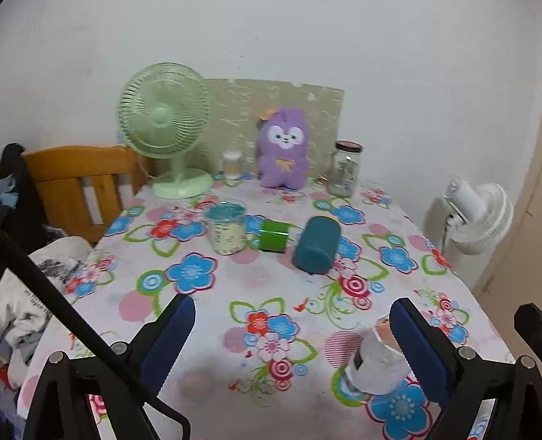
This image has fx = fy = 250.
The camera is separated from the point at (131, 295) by 0.324 m.
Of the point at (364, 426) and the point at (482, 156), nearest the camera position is the point at (364, 426).
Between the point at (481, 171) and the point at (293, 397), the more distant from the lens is the point at (481, 171).
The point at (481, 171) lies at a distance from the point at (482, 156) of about 0.071 m.
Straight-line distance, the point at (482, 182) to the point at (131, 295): 1.270 m.
